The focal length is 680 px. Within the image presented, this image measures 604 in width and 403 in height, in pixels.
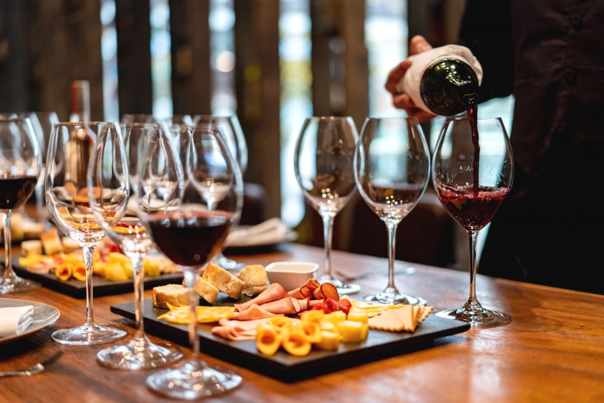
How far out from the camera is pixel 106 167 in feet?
3.01

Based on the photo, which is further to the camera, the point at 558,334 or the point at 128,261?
the point at 128,261

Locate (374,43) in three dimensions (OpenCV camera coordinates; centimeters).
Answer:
(39, -83, 359)

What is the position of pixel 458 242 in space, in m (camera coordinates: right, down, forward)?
(0.68, 0.18, 2.96)

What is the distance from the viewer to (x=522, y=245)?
5.70 feet

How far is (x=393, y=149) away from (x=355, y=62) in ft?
7.08

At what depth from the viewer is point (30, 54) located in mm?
7242

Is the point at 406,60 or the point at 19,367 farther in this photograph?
the point at 406,60

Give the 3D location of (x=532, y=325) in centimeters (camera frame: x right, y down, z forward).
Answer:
(35, 19, 102)

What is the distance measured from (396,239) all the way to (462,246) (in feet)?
3.36

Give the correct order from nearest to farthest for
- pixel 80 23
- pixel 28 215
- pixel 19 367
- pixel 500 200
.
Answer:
pixel 19 367
pixel 500 200
pixel 28 215
pixel 80 23

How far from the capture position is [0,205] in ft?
4.31

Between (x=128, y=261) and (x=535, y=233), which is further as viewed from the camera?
(x=535, y=233)

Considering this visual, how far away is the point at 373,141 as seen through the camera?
1.18 m

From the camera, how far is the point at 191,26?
4371mm

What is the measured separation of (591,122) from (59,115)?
570 cm

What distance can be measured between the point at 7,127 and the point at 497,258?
1.24 metres

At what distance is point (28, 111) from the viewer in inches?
288

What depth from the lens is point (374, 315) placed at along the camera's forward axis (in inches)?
37.5

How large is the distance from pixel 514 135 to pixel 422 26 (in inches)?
57.0

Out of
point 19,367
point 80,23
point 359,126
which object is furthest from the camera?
point 80,23

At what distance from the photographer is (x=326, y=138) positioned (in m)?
1.32

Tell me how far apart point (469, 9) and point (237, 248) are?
91 centimetres
